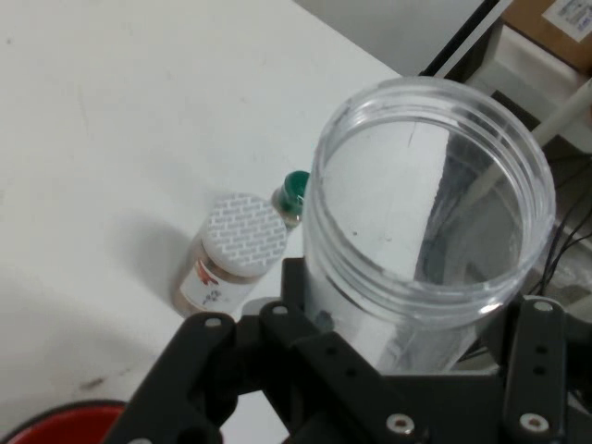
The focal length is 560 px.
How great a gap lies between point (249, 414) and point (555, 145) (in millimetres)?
1092

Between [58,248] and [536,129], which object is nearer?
[58,248]

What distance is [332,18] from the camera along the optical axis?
1086 mm

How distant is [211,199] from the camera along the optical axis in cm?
56.1

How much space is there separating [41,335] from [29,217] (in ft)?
0.34

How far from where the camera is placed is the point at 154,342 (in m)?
0.47

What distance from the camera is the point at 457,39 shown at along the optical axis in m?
0.88

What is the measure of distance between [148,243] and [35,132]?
0.477 ft

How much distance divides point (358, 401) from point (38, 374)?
15.26 inches

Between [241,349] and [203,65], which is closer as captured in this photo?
[241,349]

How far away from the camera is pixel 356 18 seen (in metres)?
1.07

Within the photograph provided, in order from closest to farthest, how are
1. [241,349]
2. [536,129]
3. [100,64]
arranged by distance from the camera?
[241,349], [100,64], [536,129]

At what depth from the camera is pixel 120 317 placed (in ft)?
1.53

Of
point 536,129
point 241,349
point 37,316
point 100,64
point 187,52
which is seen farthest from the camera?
point 536,129

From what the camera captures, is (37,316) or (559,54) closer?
(37,316)

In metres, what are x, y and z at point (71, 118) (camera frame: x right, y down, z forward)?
(-0.215, -0.098, 0.540)

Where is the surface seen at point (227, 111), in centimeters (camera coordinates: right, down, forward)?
(-7.9, -12.4, 62.9)

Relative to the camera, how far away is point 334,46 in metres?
0.77

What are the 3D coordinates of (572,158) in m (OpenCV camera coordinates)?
(0.656, -0.149, 1.347)

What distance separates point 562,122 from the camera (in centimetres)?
110.7

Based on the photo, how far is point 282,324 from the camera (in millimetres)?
139

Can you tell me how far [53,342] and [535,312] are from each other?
0.39 metres

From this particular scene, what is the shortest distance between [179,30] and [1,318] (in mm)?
387
